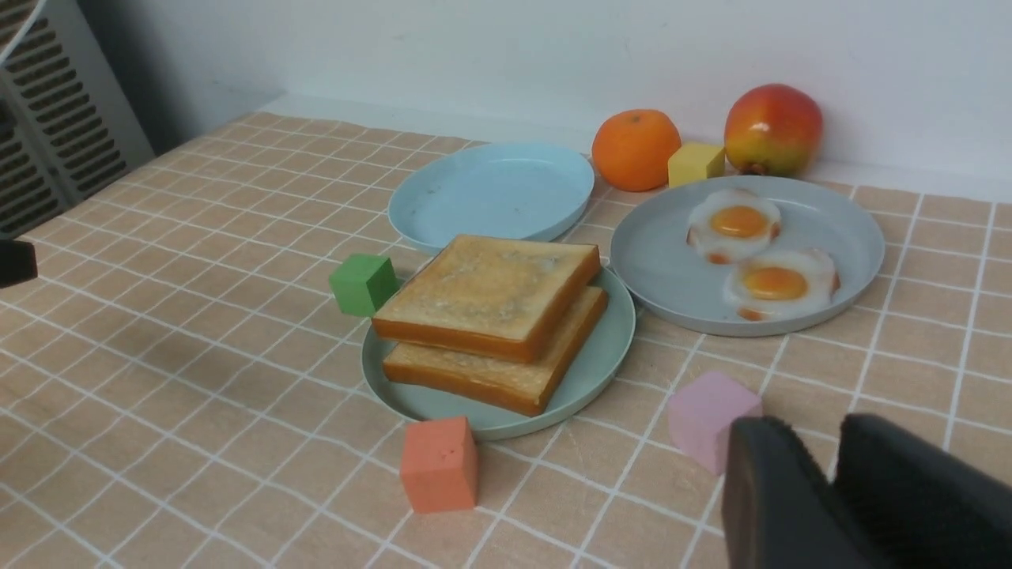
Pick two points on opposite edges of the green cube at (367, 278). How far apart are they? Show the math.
Actual size ≈ 5.4 cm
Endpoints: (339, 307), (389, 257)
Size in pixels = √((389 - 339)² + (307 - 257)²) = 71 px
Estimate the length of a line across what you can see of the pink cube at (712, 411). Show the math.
Actual size ≈ 4.7 cm
Endpoints: (685, 452), (733, 380)
Size in pixels = √((733 - 685)² + (452 - 380)²) = 87 px
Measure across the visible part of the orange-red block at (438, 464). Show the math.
Actual size ≈ 4.8 cm
Endpoints: (434, 421), (443, 510)
Size in pixels = √((443 - 434)² + (510 - 421)²) = 89 px
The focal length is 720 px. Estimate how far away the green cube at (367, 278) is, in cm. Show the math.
Depth = focal length × actual size / size in pixels = 720 × 5.4 / 71 = 54.8 cm
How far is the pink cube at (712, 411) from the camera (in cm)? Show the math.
Depth = focal length × actual size / size in pixels = 720 × 4.7 / 87 = 38.9 cm
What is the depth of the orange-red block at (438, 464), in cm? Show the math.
Depth = focal length × actual size / size in pixels = 720 × 4.8 / 89 = 38.8 cm
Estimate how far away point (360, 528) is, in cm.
39.3
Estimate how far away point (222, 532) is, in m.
0.406
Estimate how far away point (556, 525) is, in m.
0.374
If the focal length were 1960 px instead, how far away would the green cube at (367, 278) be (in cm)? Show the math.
Depth = focal length × actual size / size in pixels = 1960 × 5.4 / 71 = 149.1 cm
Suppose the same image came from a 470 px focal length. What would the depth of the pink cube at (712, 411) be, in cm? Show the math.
Depth = focal length × actual size / size in pixels = 470 × 4.7 / 87 = 25.4 cm
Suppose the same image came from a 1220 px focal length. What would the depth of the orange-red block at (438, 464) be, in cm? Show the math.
Depth = focal length × actual size / size in pixels = 1220 × 4.8 / 89 = 65.8 cm
